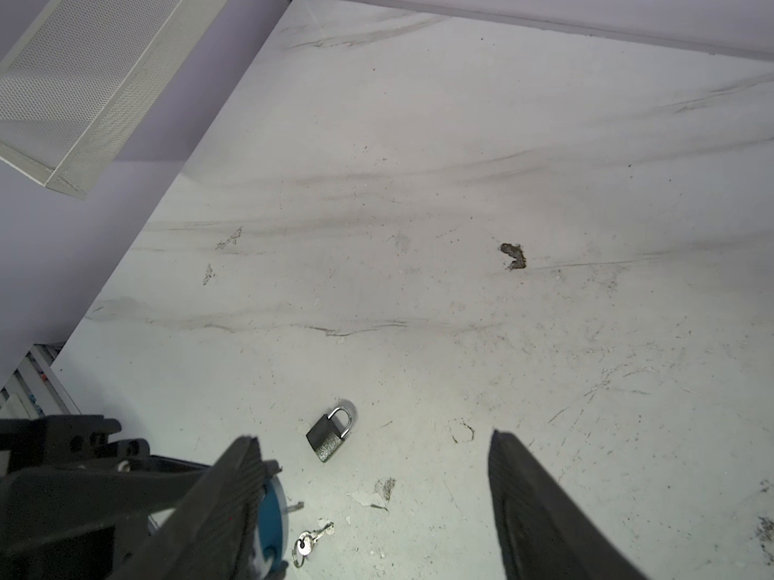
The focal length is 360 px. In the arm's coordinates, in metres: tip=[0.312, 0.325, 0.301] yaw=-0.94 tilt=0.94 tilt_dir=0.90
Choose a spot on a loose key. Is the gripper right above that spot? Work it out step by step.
Loose key: pixel (314, 538)
Where the gripper would land: (472, 429)
Gap right in the image ≈ -0.158 m
Gap up in the image ≈ -0.088 m
Image right, in the arm's axes = (cos(yaw), sin(yaw)) = (cos(-0.94), sin(-0.94)) = (0.590, -0.808)
Image up, in the arm's axes = (-sin(yaw), cos(yaw)) = (0.808, 0.590)
Move = gap right * image right + gap up * image up = -0.158 * (0.590, -0.808) + (-0.088) * (0.808, 0.590) = (-0.164, 0.076) m
Target = tip + move = (0.312, 0.325) + (-0.164, 0.076) = (0.148, 0.401) m
Distance to move = sqrt((-0.164)^2 + 0.076^2) = 0.181 m
Lined up (within 0.02 m)? 0.181 >= 0.02, so no
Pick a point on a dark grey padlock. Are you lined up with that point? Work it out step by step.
Dark grey padlock: pixel (332, 434)
Where the gripper would land: (472, 429)
Gap right in the image ≈ -0.138 m
Gap up in the image ≈ -0.004 m
Image right, in the arm's axes = (cos(yaw), sin(yaw)) = (cos(-0.94), sin(-0.94)) = (0.590, -0.808)
Image up, in the arm's axes = (-sin(yaw), cos(yaw)) = (0.808, 0.590)
Move = gap right * image right + gap up * image up = -0.138 * (0.590, -0.808) + (-0.004) * (0.808, 0.590) = (-0.085, 0.109) m
Target = tip + move = (0.312, 0.325) + (-0.085, 0.109) = (0.227, 0.434) m
Distance to move = sqrt((-0.085)^2 + 0.109^2) = 0.138 m
Lined up (within 0.02 m)? 0.138 >= 0.02, so no
